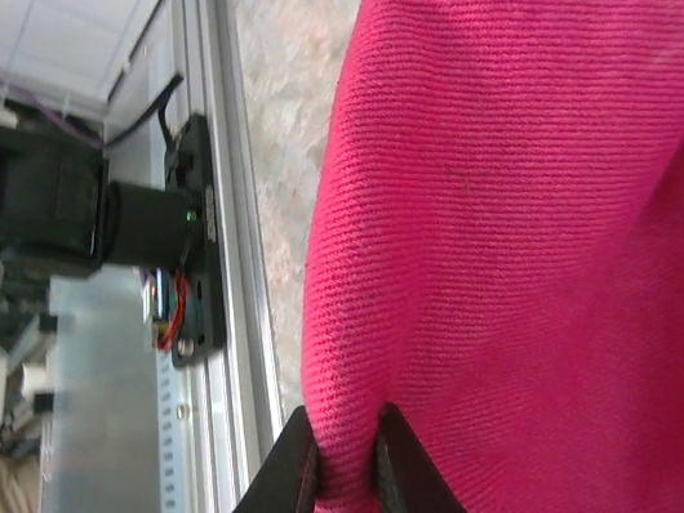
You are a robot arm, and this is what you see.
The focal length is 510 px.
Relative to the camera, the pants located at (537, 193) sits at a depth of 0.101 m.
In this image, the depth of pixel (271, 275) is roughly 0.305 m.
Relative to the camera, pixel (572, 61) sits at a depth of 0.095 m.
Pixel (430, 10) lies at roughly 0.087 m from the camera.
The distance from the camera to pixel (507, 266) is 0.103 m.
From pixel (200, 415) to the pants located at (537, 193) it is 0.310 m.
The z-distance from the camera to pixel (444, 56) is 0.089 m.
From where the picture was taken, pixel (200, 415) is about 0.351 m away.
